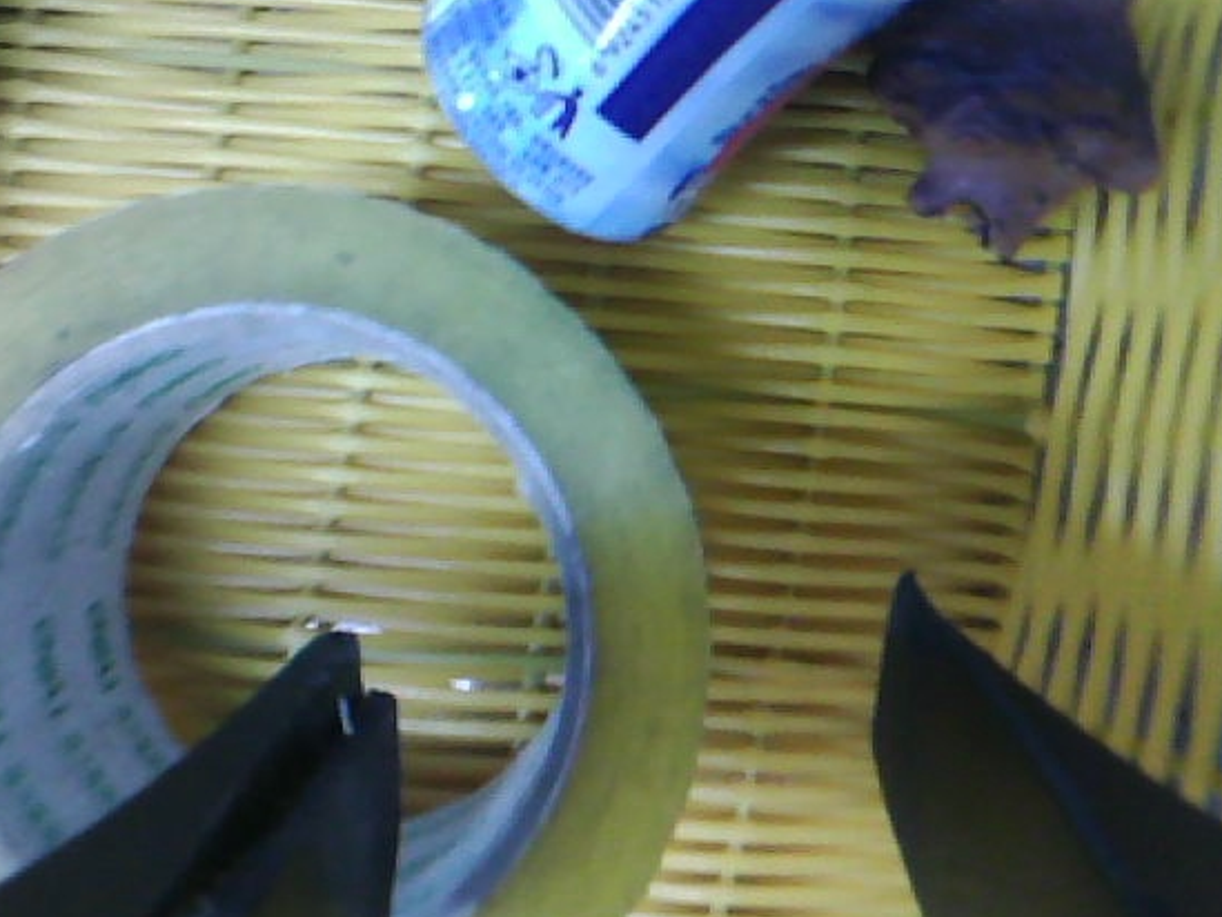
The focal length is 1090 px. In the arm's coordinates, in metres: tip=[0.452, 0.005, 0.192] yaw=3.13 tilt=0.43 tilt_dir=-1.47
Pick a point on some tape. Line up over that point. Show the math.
Tape: at (52, 392)
Where the gripper would land: (641, 677)
Error right in the image ≈ -0.073 m
Error up in the image ≈ 0.037 m
Image right, in the arm's axes = (cos(yaw), sin(yaw)) = (cos(3.13), sin(3.13)) = (-1.000, 0.012)
Image up, in the arm's axes = (-sin(yaw), cos(yaw)) = (-0.012, -1.000)
Move = error right * image right + error up * image up = -0.073 * (-1.000, 0.012) + 0.037 * (-0.012, -1.000) = (0.073, -0.038) m
Goal = tip + move = (0.452, 0.005) + (0.073, -0.038) = (0.525, -0.033) m
Distance to move = sqrt(0.073^2 + (-0.038)^2) = 0.082 m
Lined up already (within 0.02 m)? 0.082 >= 0.02, so no
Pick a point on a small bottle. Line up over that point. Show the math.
Small bottle: at (617, 41)
Where the gripper would land: (641, 677)
Error right in the image ≈ -0.001 m
Error up in the image ≈ 0.079 m
Image right, in the arm's axes = (cos(yaw), sin(yaw)) = (cos(3.13), sin(3.13)) = (-1.000, 0.012)
Image up, in the arm's axes = (-sin(yaw), cos(yaw)) = (-0.012, -1.000)
Move = error right * image right + error up * image up = -0.001 * (-1.000, 0.012) + 0.079 * (-0.012, -1.000) = (0.000, -0.079) m
Goal = tip + move = (0.452, 0.005) + (0.000, -0.079) = (0.452, -0.074) m
Distance to move = sqrt(0.000^2 + (-0.079)^2) = 0.079 m
Lined up already (within 0.02 m)? 0.079 >= 0.02, so no
